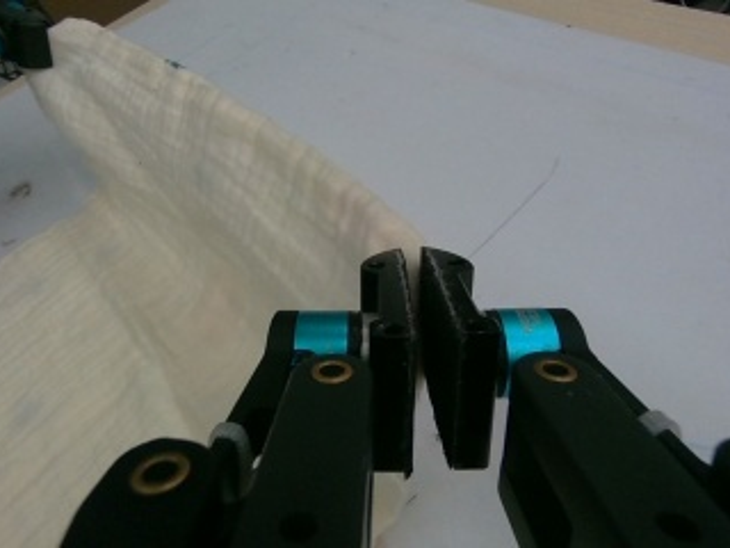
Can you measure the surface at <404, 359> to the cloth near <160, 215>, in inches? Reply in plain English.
Straight line: 9.3 in.
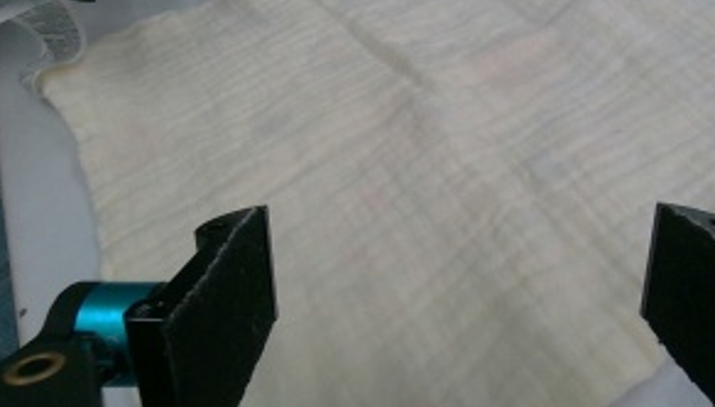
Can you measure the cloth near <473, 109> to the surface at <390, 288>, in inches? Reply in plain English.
Straight line: 3.5 in.
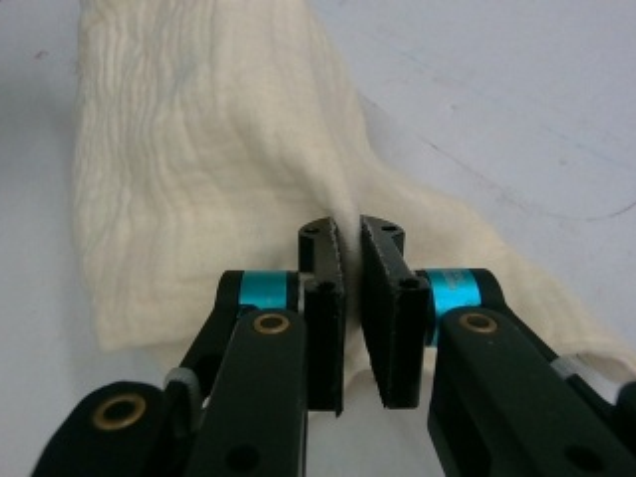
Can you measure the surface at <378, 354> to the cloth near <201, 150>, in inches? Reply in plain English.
Straight line: 3.5 in.
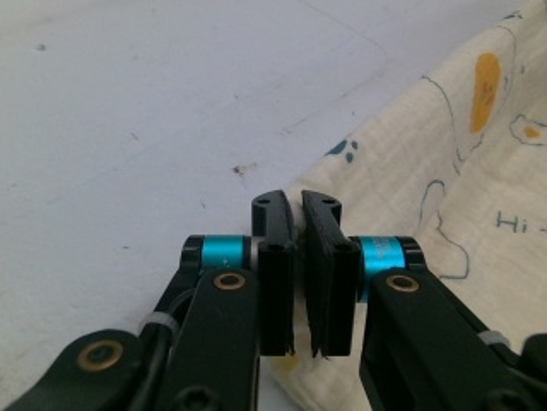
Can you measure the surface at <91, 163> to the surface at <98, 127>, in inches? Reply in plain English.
Straight line: 1.0 in.
